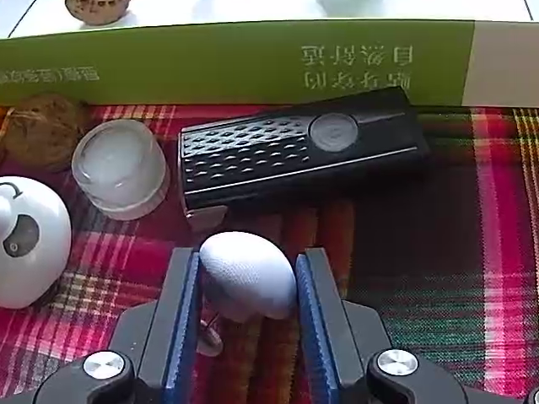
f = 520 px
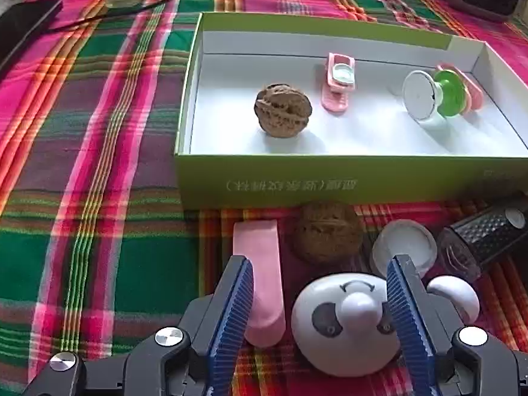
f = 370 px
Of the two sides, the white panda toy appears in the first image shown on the left.
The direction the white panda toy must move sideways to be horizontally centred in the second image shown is left.
